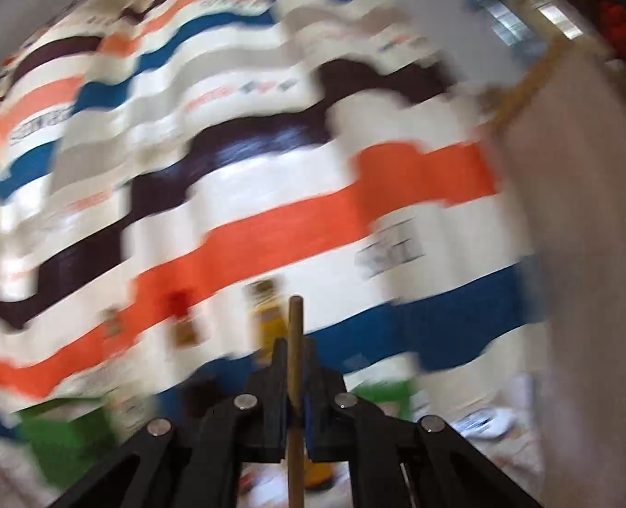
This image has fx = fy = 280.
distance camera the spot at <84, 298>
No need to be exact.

Looks like 0.31 m.

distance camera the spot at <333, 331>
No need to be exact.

Looks like 0.30 m.

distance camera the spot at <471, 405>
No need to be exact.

Looks like 0.19 m.

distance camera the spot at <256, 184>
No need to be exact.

Looks like 0.30 m.

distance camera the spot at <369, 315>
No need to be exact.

Looks like 0.31 m.

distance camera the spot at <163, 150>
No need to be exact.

Looks like 0.34 m.

